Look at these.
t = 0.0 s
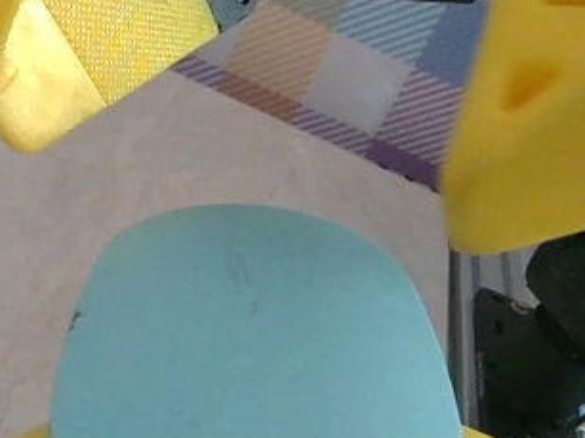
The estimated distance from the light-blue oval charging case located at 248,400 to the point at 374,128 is 75 cm.
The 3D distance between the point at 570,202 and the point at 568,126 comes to 1 cm.
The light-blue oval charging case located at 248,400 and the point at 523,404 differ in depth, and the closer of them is the light-blue oval charging case located at 248,400.
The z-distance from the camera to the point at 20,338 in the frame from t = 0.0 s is 41 cm.
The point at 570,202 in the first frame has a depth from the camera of 8 cm.
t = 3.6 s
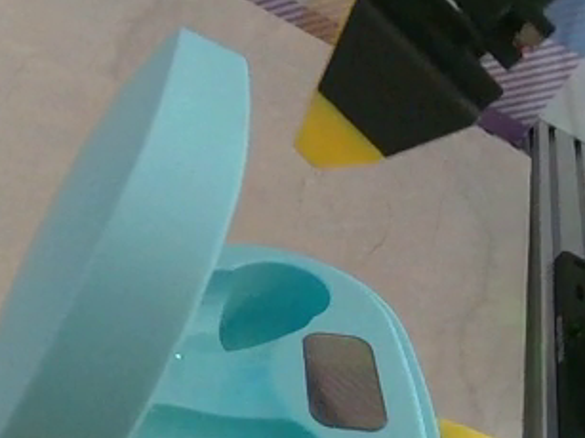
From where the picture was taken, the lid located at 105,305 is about 5 cm away.
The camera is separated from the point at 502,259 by 57 cm.
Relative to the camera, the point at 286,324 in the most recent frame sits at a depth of 10 cm.
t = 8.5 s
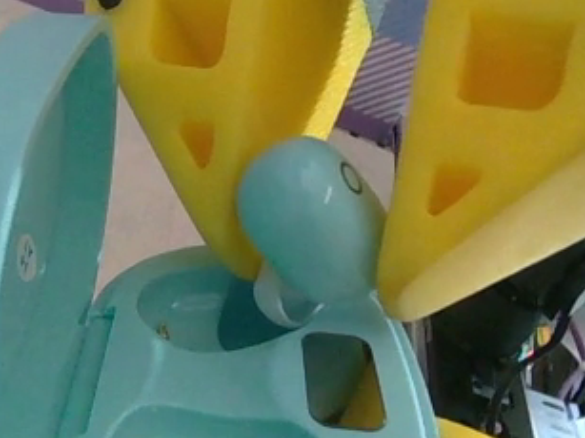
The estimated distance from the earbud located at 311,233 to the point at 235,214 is 1 cm.
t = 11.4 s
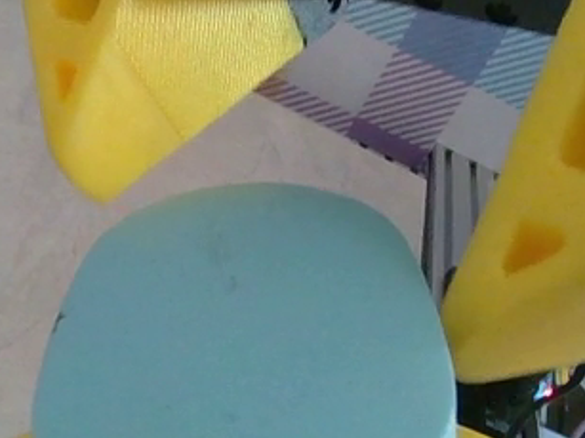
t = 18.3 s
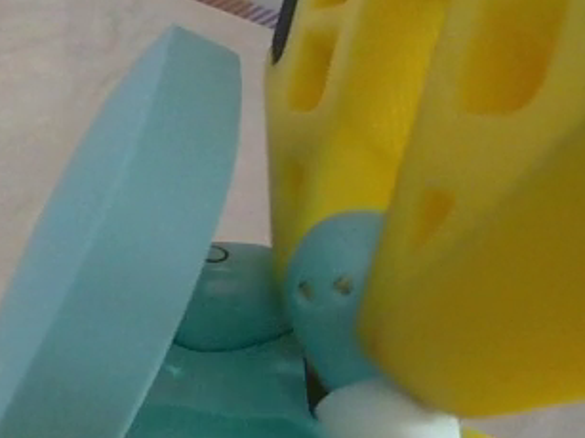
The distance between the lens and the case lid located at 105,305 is 5 cm.
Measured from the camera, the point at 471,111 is 6 cm away.
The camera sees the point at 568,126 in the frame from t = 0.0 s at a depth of 8 cm.
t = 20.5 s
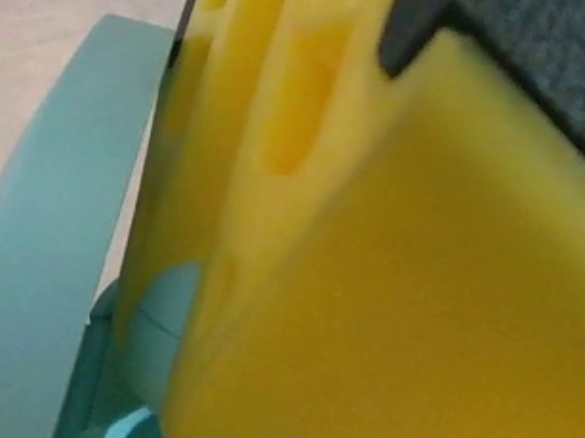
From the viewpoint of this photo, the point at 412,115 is 3 cm away.
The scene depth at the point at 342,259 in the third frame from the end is 8 cm.
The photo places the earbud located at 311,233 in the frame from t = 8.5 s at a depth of 8 cm.
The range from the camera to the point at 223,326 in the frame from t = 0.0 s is 8 cm.
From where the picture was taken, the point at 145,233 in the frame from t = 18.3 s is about 5 cm away.
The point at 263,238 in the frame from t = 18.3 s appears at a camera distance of 52 cm.
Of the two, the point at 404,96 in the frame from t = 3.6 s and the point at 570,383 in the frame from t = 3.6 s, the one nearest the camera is the point at 404,96 in the frame from t = 3.6 s.
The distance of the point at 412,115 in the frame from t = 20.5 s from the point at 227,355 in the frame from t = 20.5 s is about 2 cm.
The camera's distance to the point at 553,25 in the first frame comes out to 8 cm.
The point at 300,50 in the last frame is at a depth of 5 cm.
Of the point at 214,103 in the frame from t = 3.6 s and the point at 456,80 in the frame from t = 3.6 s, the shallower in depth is the point at 214,103 in the frame from t = 3.6 s.
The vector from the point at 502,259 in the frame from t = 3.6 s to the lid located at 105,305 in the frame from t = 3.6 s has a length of 55 cm.
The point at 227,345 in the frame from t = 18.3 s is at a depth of 8 cm.
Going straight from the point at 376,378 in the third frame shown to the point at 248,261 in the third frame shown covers 2 cm.
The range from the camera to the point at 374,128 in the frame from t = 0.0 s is 80 cm.
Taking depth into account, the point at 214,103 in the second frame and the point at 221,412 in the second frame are 3 cm apart.
